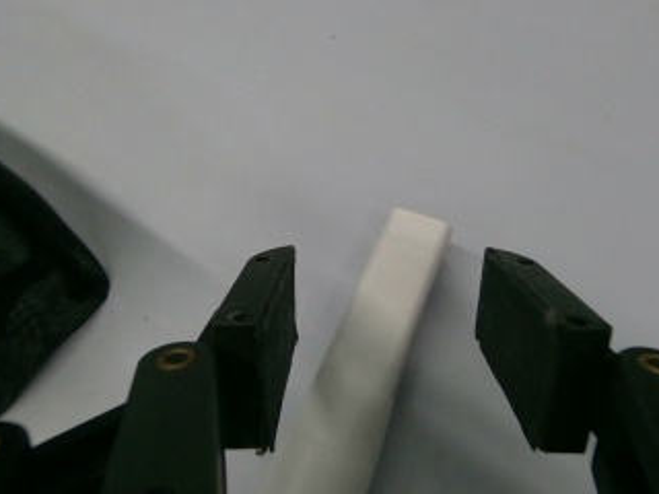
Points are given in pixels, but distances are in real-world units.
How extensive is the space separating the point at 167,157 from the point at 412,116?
0.328 feet

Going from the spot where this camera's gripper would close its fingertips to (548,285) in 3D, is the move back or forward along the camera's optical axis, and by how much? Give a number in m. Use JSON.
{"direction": "back", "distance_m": 0.032}

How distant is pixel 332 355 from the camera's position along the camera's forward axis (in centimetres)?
11.5

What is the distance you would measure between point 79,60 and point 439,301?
202mm

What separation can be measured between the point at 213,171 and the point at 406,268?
9.0 cm

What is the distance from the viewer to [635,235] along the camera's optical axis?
0.478 feet

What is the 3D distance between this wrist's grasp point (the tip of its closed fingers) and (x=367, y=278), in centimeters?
1.4

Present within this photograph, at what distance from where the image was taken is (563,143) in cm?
16.6

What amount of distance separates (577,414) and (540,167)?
115 mm

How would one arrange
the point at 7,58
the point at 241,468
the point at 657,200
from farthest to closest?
1. the point at 7,58
2. the point at 657,200
3. the point at 241,468

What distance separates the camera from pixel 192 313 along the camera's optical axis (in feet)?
0.484

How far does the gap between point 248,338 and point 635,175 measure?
0.156 metres

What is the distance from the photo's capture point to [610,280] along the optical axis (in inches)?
5.48

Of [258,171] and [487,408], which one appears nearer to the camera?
[487,408]

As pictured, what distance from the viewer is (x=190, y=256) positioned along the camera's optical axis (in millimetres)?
158

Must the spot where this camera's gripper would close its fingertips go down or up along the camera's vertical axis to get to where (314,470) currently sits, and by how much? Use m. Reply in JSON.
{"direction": "down", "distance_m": 0.044}

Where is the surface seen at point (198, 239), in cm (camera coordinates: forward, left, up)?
(16.1, 4.6, 0.3)

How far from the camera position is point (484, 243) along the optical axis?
15.0cm

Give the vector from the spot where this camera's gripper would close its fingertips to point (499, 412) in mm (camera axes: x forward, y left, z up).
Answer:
(13, -36, -41)

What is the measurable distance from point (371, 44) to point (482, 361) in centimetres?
14.7

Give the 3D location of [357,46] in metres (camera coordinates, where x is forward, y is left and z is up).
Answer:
(0.203, -0.013, 0.092)

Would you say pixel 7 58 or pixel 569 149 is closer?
pixel 569 149

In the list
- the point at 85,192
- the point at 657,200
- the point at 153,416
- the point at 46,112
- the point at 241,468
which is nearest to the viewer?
the point at 153,416

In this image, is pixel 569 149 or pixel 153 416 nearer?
pixel 153 416

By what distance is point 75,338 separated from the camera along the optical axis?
147 millimetres

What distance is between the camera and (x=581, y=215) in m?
0.151

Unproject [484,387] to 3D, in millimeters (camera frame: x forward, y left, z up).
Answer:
(128, -45, -41)
